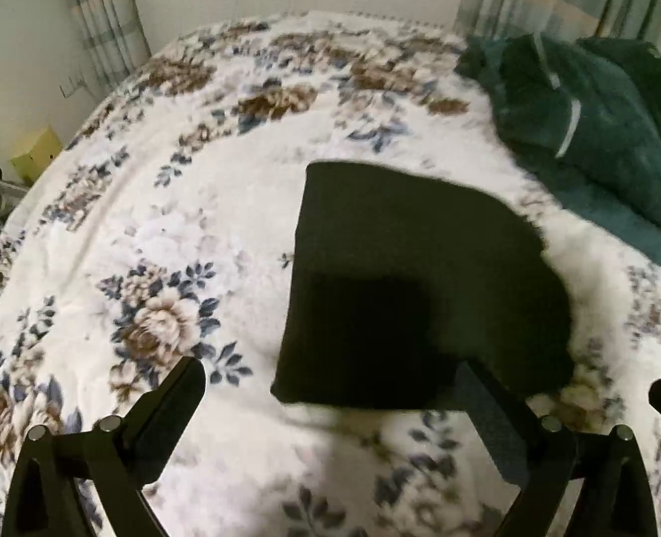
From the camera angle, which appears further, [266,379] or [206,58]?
[206,58]

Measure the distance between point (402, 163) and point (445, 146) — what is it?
0.095 m

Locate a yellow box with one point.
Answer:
(36, 153)

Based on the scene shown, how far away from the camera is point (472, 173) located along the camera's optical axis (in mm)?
426

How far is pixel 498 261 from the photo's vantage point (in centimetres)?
34.0

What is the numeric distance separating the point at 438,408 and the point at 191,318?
0.937ft

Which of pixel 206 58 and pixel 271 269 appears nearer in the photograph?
pixel 271 269

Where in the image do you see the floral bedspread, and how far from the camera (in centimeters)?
[168,240], 36.2 centimeters

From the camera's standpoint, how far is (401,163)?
0.426 metres

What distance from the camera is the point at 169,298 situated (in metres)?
0.327

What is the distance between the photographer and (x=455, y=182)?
0.413 meters

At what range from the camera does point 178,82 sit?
555mm

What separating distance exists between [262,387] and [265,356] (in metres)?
0.032

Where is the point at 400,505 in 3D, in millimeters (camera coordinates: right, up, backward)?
(72, -241, -236)

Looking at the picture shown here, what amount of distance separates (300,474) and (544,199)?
1.747ft

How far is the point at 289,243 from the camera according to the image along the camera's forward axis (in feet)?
1.196

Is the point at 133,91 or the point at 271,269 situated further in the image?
the point at 133,91

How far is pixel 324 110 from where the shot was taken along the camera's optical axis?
480 mm

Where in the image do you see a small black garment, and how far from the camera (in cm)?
(416, 290), 32.1 cm

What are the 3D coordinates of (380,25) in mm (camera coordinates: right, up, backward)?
(149, 715, -683)
